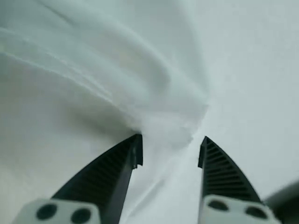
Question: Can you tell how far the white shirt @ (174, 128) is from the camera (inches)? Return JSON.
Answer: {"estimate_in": 6}

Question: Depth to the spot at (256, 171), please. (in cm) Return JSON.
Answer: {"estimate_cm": 16}

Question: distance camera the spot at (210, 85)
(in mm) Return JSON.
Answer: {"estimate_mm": 132}

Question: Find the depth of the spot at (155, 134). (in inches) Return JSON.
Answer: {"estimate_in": 6}

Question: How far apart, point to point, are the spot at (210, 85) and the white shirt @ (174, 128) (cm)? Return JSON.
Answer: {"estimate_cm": 4}

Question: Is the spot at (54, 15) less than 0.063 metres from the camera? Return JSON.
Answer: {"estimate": false}

